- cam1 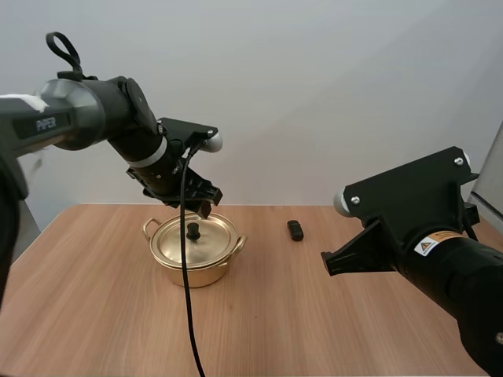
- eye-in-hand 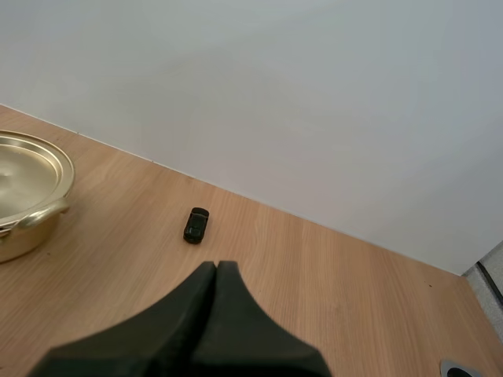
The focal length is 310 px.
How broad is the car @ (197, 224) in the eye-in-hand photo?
About 2.7 cm

